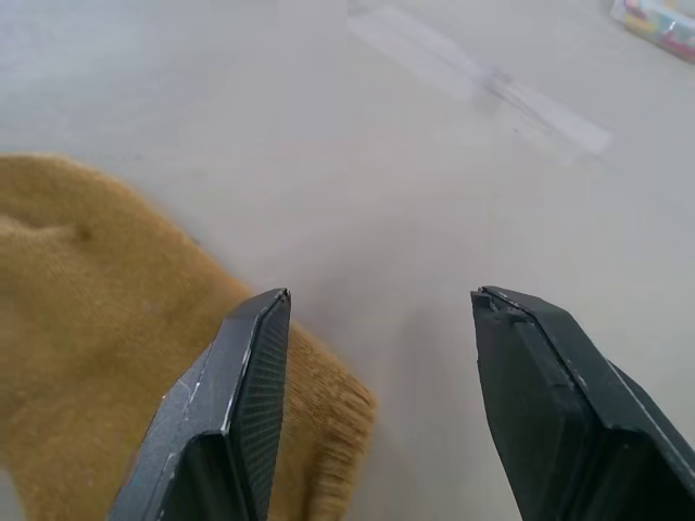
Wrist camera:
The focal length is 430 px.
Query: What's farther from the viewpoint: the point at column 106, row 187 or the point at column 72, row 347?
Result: The point at column 106, row 187.
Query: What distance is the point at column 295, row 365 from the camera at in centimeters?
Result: 11.9 centimetres.
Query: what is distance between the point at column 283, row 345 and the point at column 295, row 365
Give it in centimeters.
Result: 2.7 centimetres.
